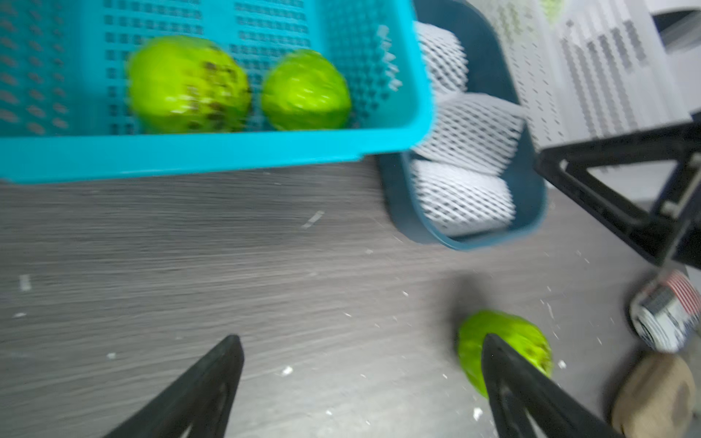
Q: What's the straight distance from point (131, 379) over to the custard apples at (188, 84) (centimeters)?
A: 18.2 cm
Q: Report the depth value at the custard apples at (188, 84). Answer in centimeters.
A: 14.5 cm
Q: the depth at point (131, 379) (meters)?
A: 0.161 m
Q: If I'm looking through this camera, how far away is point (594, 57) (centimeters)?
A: 38.7 cm
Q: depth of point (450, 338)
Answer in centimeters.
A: 24.8 cm
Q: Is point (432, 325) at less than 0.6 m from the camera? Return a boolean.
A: True
